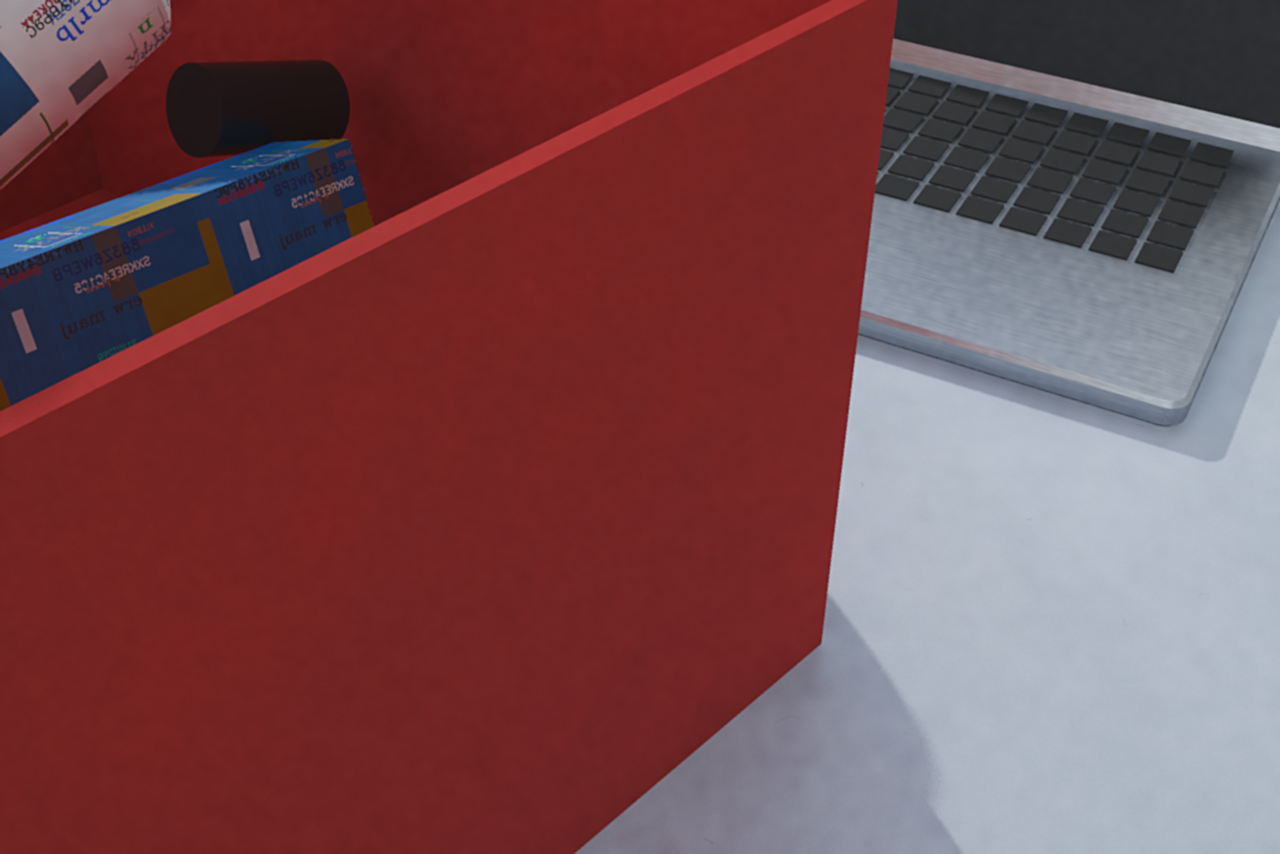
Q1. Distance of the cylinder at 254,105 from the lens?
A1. 0.490 meters

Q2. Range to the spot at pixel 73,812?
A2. 0.300 meters

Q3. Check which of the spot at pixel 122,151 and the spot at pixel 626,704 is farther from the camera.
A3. the spot at pixel 122,151

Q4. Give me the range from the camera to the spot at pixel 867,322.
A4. 0.643 meters

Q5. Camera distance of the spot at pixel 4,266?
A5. 0.408 meters

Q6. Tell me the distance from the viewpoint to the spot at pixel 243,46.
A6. 0.587 meters

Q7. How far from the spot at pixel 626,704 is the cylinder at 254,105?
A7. 0.208 meters

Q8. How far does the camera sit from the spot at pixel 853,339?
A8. 0.445 meters

